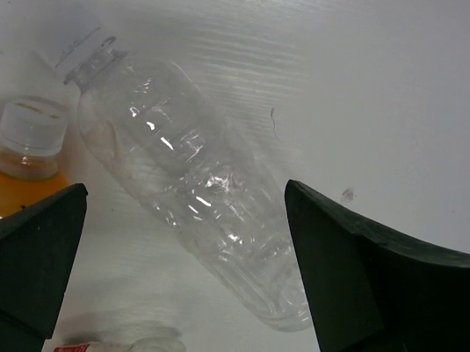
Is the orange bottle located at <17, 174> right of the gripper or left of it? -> Left
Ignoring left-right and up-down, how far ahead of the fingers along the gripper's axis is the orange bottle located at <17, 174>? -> 1.8cm
